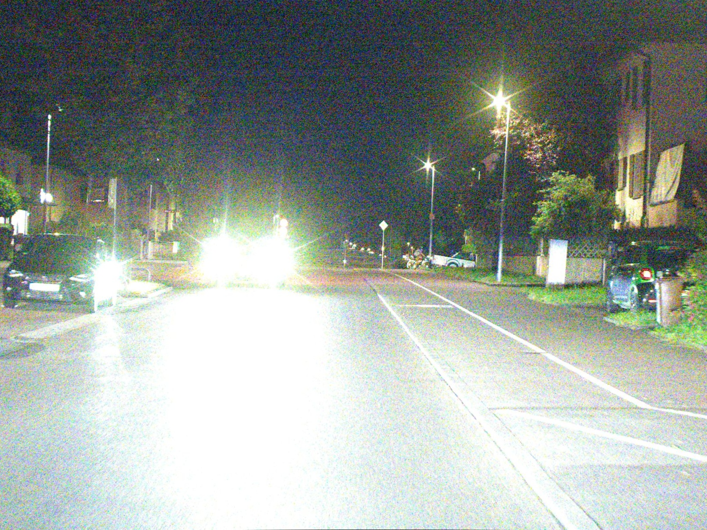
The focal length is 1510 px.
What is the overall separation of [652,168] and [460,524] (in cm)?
4232

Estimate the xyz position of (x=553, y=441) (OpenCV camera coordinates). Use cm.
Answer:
(148, 129, 1115)

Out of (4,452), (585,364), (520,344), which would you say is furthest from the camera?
(520,344)

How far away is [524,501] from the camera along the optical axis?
8.89 m

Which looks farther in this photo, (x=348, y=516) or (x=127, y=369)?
(x=127, y=369)

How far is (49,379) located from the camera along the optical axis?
51.3ft

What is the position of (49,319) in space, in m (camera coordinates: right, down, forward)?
(-5.04, 0.91, 25.20)

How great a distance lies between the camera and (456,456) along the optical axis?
10.8 metres

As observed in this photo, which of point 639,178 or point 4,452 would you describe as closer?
point 4,452

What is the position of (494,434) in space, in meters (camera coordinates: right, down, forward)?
(1.11, 1.33, 11.93)

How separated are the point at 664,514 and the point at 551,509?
657 millimetres

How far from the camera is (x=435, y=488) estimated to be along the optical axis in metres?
9.40

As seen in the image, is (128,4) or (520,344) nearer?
(520,344)

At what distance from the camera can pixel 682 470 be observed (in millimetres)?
9836

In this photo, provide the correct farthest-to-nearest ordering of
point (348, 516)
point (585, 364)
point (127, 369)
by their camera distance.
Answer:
point (585, 364) → point (127, 369) → point (348, 516)

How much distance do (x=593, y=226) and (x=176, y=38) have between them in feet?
54.2

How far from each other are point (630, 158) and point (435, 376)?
3707 cm

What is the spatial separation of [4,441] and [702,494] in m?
5.02

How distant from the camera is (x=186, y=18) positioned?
37410 millimetres

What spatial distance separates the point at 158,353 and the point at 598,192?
32.5 metres

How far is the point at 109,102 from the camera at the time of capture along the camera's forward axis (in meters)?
39.8

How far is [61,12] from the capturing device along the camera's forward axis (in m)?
39.0

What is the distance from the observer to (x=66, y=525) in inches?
311
